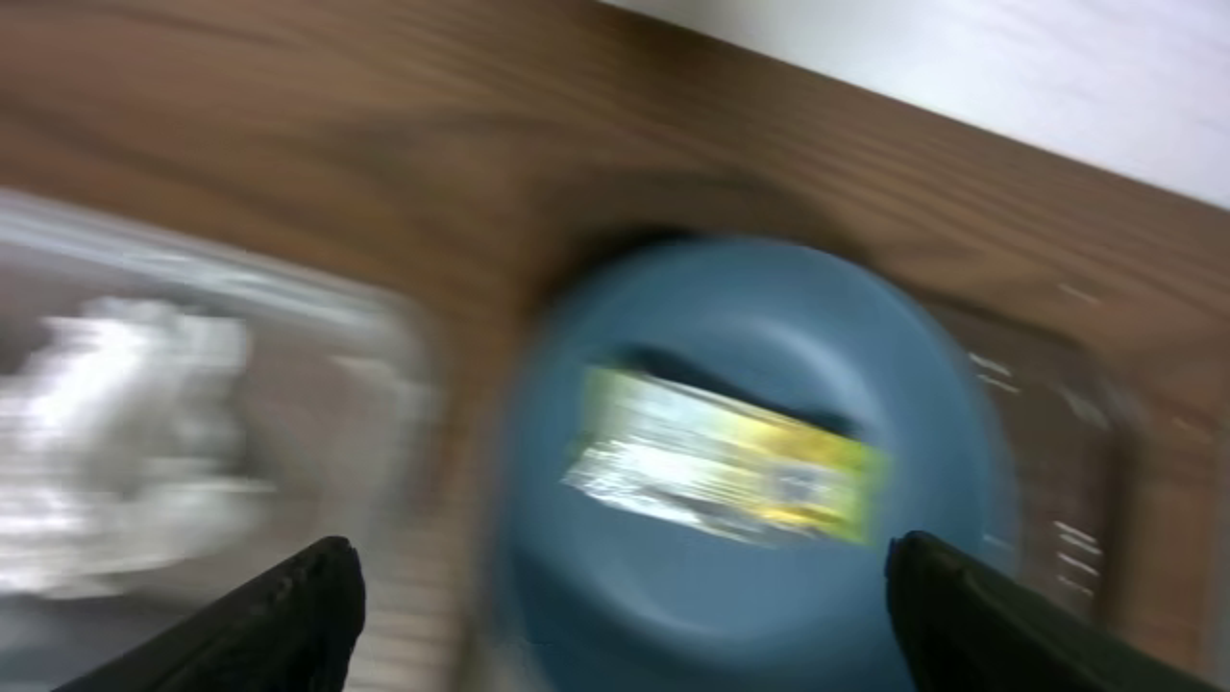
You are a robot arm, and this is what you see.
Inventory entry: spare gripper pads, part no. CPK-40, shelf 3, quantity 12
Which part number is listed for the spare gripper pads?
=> Part no. CPK-40
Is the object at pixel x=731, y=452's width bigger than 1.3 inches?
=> Yep.
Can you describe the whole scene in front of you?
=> I'm looking down at a brown wood-grain surface, and the view is blurry. A blue, rounded dish holds a small shiny packet in white, yellow and green, and to its left is a clear-looking container with crumpled white material inside. Two dark gripper tips show at the bottom edge, and there is a plain white area at the top right.
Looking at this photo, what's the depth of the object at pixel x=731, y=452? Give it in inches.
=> 10.0 inches.
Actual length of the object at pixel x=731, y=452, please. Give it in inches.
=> 5.3 inches.
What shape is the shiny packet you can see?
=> It is roughly rectangular.
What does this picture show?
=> It shows a blurry view past two dark gripper fingers of a blue dish with a small packet in it, next to a container of white material on a wooden surface.
